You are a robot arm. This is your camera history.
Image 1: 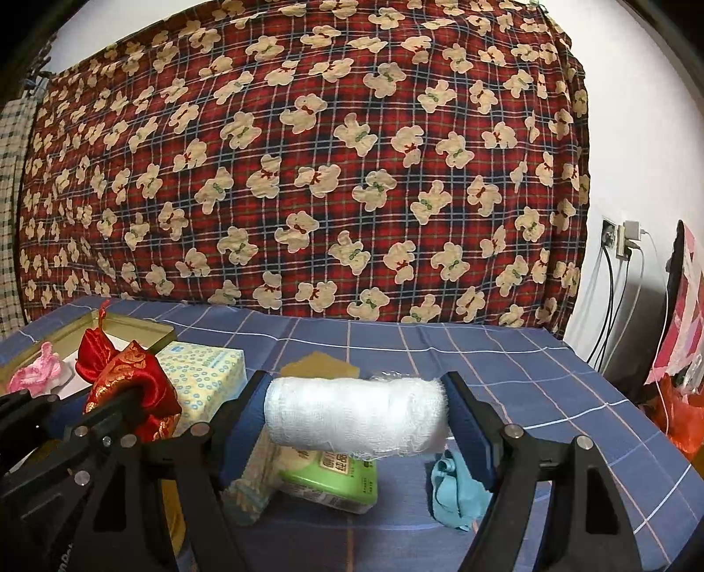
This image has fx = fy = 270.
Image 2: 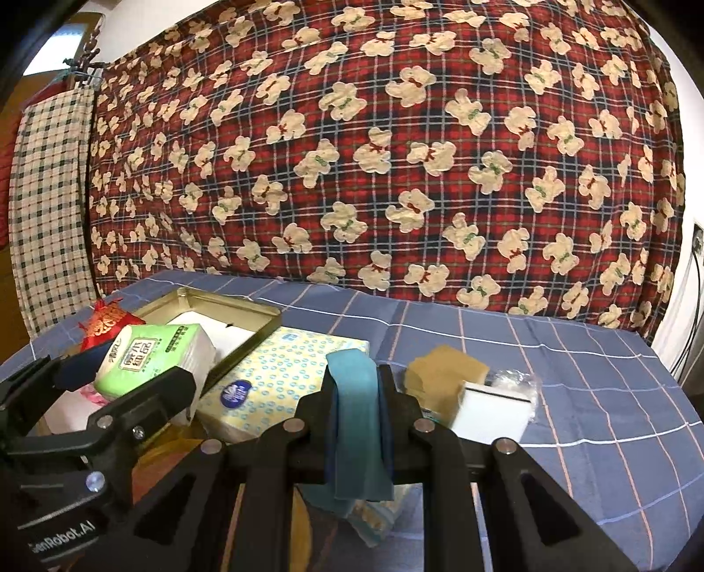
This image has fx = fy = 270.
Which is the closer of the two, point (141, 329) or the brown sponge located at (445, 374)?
point (141, 329)

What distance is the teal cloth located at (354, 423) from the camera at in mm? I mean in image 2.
93

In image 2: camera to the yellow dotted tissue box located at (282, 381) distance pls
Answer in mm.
183

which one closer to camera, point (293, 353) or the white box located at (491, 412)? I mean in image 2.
white box located at (491, 412)

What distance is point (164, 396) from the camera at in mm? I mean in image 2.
83

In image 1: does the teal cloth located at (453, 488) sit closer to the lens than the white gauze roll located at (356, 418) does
No.

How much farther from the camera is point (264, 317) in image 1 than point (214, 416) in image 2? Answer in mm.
312

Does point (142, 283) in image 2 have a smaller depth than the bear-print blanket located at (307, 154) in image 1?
No.

